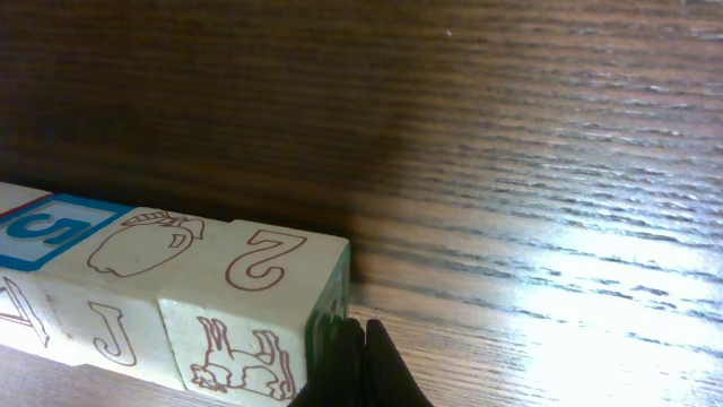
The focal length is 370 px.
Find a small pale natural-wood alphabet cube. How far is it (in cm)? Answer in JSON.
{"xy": [246, 301], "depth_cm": 7.4}
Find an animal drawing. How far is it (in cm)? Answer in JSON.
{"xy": [159, 235], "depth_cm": 9.1}
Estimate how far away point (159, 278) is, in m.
0.08
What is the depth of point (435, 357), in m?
0.11
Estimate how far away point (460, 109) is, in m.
0.08
